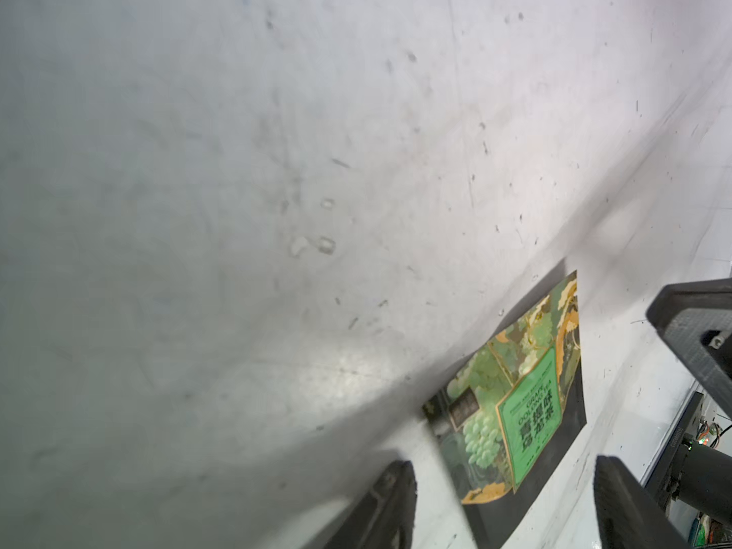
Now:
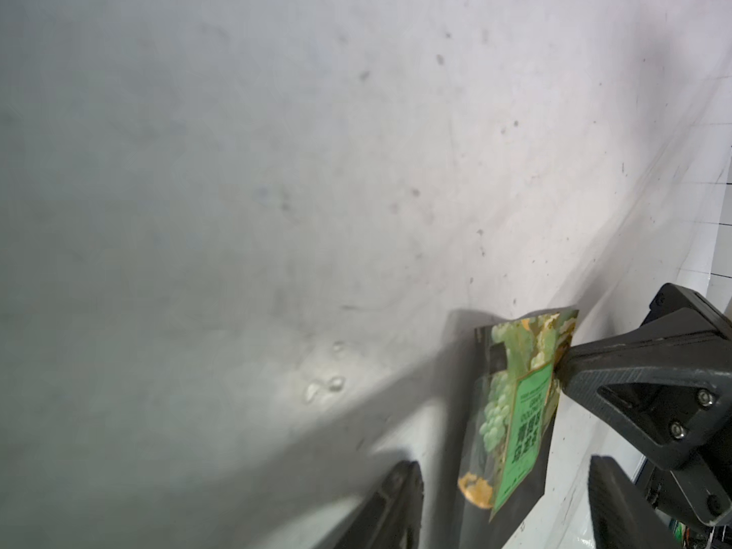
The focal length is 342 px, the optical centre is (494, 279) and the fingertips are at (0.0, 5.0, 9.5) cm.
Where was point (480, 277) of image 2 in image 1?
[483, 176]
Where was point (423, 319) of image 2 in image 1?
[422, 203]
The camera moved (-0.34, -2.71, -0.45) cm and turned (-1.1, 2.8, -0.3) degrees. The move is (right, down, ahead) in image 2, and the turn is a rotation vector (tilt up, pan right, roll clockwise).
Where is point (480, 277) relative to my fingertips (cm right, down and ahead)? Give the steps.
Match in image 1: (483, 176)
Lens distortion: small
Corrected for the turn = (483, 176) rotated by (1.1, -2.8, 0.3) degrees = (467, 168)
Shift in y = 168 - 277 = -109 px
Pixels from centre = 168 - 279 = -111 px
Depth = (focal length * move down - pixels from centre * move ahead) / shift = (342 * (-2.71) - (-111) * (-0.45)) / (-109) = (-926.82 - 49.95) / (-109) = -976.77 / (-109) = 9.0 cm
Right of the camera = (x - centre x) * depth / focal length = (480 - 494) * 9.0 / 342 = -0.4 cm
Down from the camera = (y - centre y) * depth / focal length = (277 - 279) * 9.0 / 342 = -0.1 cm
Offset = (right, down, depth) - fingertips = (-0.4, -0.1, 9.0) - (0.0, 5.0, 9.5) = (-0.4, -5.1, -0.5) cm
Would closing now pinch that exact spot? no
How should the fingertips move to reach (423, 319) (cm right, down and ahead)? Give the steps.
Match in image 1: (422, 203)
Lens distortion: small
Corrected for the turn = (422, 203) rotated by (1.1, -2.8, 0.3) degrees = (404, 195)
Shift in y = 195 - 319 = -124 px
Pixels from centre = 195 - 279 = -84 px
Depth = (focal length * move down - pixels from centre * move ahead) / shift = (342 * (-2.71) - (-84) * (-0.45)) / (-124) = (-926.82 - 37.8) / (-124) = -964.62 / (-124) = 7.8 cm
Right of the camera = (x - centre x) * depth / focal length = (423 - 494) * 7.8 / 342 = -1.6 cm
Down from the camera = (y - centre y) * depth / focal length = (319 - 279) * 7.8 / 342 = 0.9 cm
Offset = (right, down, depth) - fingertips = (-1.6, 0.9, 7.8) - (0.0, 5.0, 9.5) = (-1.6, -4.1, -1.7) cm
Would closing now pinch that exact spot? no
